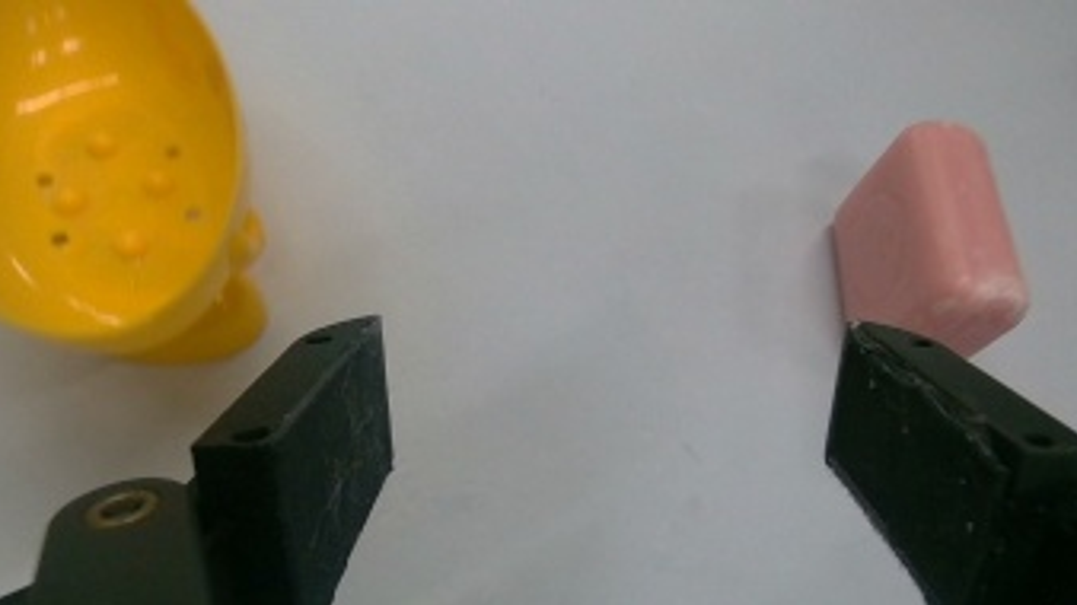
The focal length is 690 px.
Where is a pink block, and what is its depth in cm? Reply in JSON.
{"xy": [925, 256], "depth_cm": 20.2}
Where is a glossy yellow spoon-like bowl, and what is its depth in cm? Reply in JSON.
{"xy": [71, 214], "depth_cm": 17.8}
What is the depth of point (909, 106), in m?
0.314
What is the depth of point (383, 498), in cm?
18.1
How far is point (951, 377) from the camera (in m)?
0.088
